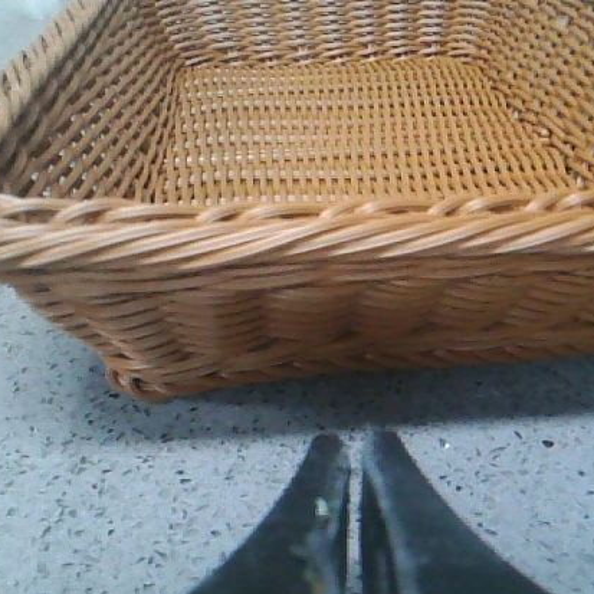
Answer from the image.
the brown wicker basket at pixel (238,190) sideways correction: Left: 4 cm.
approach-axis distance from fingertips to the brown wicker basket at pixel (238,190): 18 cm.
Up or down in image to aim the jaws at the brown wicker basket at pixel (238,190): Up.
